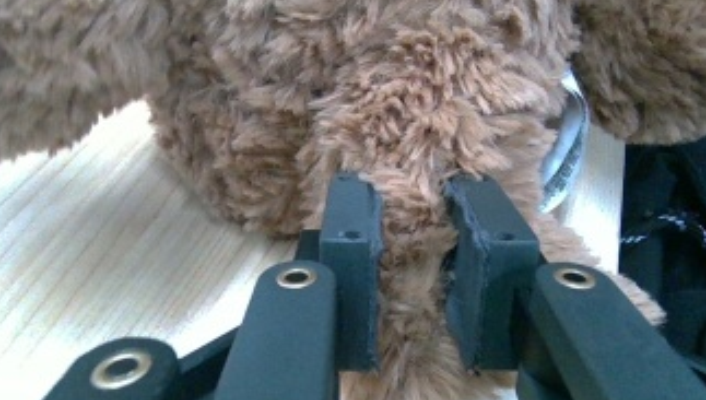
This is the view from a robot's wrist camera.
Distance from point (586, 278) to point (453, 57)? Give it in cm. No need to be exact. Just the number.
5
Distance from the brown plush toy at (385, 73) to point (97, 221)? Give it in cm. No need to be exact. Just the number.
11
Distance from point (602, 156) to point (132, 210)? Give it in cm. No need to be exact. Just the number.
18
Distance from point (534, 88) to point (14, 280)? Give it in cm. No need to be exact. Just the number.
15
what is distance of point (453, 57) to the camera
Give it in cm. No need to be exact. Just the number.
10
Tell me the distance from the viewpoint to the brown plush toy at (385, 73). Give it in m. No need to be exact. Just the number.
0.10
